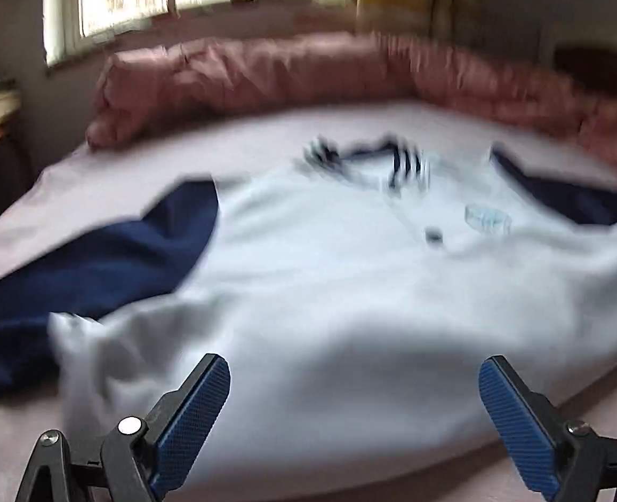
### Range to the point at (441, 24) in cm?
About 90.2 cm from the camera.

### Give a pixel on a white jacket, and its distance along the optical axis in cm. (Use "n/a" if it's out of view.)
(353, 305), 18.4 cm

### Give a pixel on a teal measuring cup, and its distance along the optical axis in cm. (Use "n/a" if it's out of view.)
n/a

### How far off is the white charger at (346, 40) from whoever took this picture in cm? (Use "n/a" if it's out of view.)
n/a

